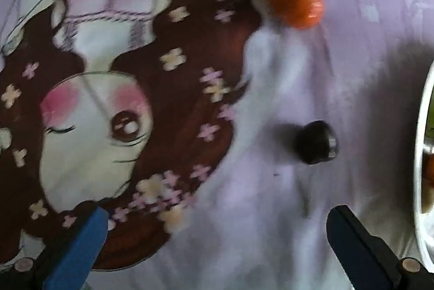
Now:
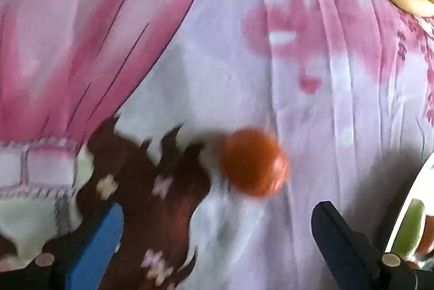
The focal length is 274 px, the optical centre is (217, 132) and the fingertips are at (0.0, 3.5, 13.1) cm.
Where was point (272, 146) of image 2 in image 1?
out of view
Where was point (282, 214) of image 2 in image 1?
[323, 56]
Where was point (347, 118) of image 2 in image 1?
[370, 1]
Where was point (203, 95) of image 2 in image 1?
out of view
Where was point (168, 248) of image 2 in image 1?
[226, 67]
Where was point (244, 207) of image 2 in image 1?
[290, 42]
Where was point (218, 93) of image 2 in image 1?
out of view
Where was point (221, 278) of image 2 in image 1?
[272, 105]
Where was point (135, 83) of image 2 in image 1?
out of view
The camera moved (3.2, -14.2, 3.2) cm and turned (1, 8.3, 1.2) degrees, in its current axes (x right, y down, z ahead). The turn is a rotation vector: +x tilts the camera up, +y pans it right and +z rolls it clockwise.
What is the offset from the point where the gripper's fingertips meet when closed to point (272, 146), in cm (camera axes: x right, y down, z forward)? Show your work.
In image 1: out of view, so can't triangulate
Estimated depth ≈ 15.3 cm
Right of the camera = (x − centre x) × depth / focal length = (272 − 217) × 15.3 / 274 = 3.1 cm
Down from the camera = (y − centre y) × depth / focal length = (146 − 132) × 15.3 / 274 = 0.8 cm
From the fingertips = (right, down, depth) − fingertips = (3.1, 0.8, 15.3) − (0.0, 3.5, 13.1) = (3.1, -2.7, 2.2) cm
Between the fingers? no
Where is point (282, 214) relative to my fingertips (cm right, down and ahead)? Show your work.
In image 1: (323, 56)
Lens distortion: too large to triangulate
Estimated depth ≈ 17.4 cm
Right of the camera ≈ 4.4 cm
Down from the camera ≈ 5.4 cm
From the fingertips = (right, down, depth) − fingertips = (4.4, 5.4, 17.4) − (0.0, 3.5, 13.1) = (4.4, 1.9, 4.3) cm
Between the fingers? no
